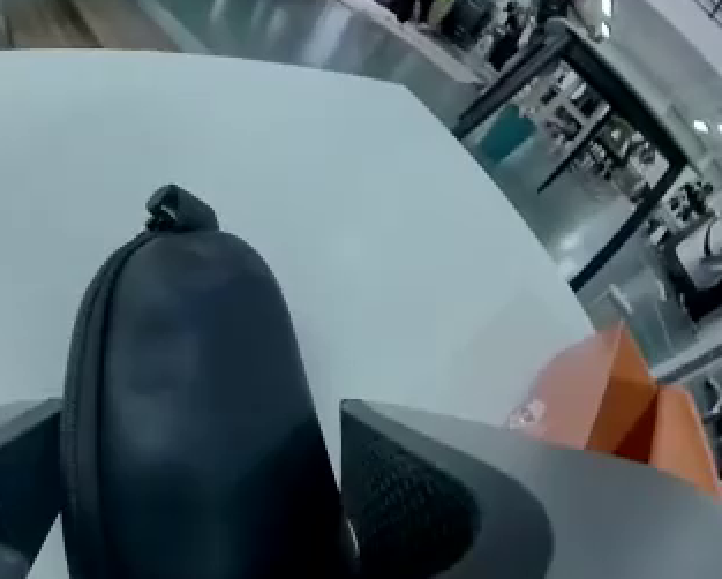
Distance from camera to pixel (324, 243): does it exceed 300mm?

No

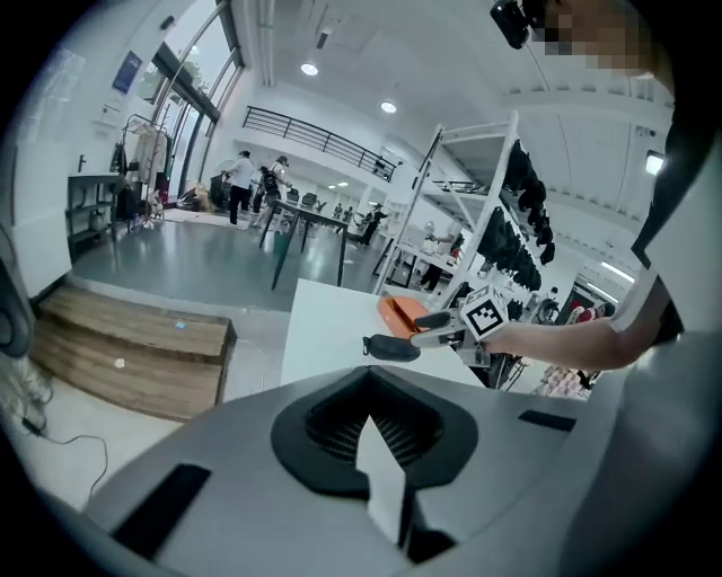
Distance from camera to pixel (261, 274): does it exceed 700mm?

Yes

